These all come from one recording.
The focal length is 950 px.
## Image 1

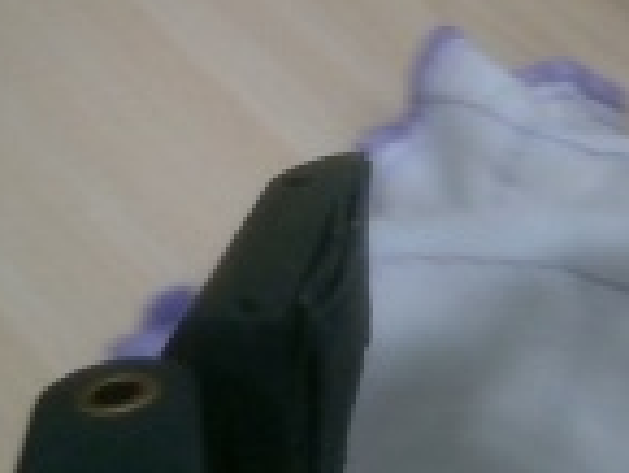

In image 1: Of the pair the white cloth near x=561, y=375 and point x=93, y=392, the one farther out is the white cloth near x=561, y=375.
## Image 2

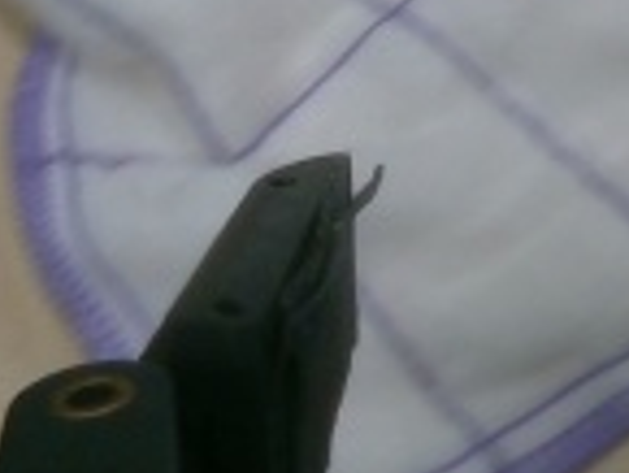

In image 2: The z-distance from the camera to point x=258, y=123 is 0.183 m.
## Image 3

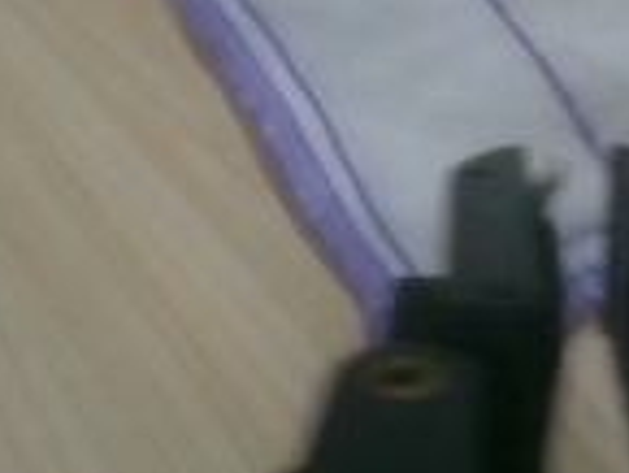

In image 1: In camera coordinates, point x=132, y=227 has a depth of 0.251 m.
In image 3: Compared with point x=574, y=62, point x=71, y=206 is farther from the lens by 0.026 m.
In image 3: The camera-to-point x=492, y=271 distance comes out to 0.077 m.
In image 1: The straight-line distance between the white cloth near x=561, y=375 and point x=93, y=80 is 0.156 m.
